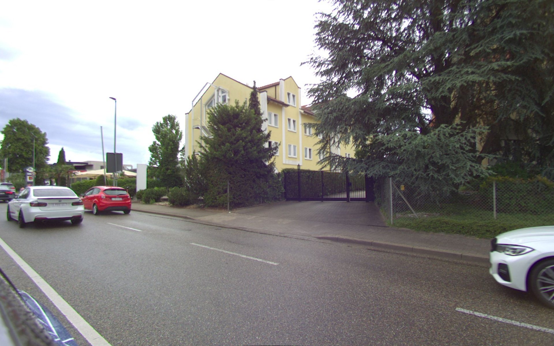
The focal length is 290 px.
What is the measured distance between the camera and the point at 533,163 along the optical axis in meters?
10.1

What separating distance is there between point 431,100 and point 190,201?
515 inches

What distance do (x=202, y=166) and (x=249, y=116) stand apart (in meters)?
3.81

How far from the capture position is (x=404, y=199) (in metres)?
11.0

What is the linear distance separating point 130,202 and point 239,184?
5.44 meters

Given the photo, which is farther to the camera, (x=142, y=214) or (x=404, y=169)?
(x=142, y=214)

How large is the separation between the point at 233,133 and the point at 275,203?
5213 millimetres

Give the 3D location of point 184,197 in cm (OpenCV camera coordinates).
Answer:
(-549, 152, 1787)

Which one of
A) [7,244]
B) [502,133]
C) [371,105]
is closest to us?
[7,244]

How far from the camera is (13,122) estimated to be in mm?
72425

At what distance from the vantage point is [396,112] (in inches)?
390

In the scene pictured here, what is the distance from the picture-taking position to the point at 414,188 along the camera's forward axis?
11.6 metres

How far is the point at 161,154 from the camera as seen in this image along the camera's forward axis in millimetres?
41546

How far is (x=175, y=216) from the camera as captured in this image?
558 inches

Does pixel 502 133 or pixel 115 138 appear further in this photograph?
pixel 115 138

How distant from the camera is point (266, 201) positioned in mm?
17388

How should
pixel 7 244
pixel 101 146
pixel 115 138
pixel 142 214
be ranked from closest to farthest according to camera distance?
pixel 7 244 < pixel 142 214 < pixel 115 138 < pixel 101 146

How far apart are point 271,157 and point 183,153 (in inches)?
1261

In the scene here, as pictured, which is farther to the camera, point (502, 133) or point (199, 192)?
point (199, 192)

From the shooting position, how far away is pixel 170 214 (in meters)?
14.6

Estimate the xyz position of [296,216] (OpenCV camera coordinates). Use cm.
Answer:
(105, 192, 1295)

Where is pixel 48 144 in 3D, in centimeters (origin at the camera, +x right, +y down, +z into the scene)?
(-6015, -725, 7721)

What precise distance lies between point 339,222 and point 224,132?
7616mm
